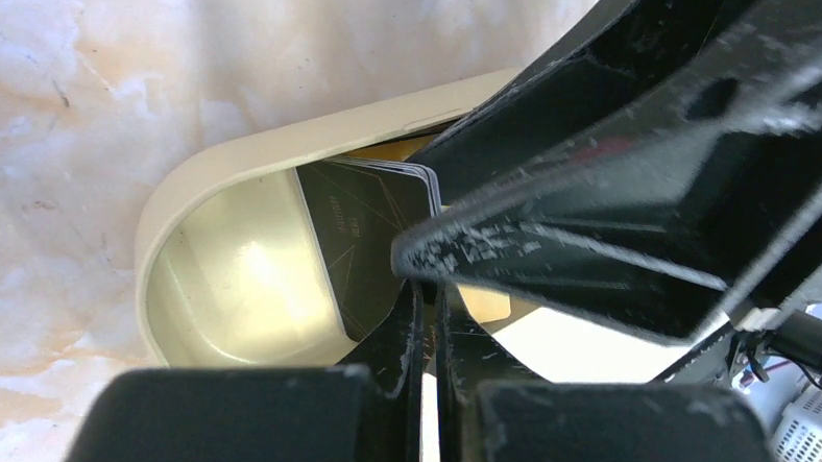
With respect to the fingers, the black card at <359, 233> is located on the left.
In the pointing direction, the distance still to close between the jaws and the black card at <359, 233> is 0.7in.
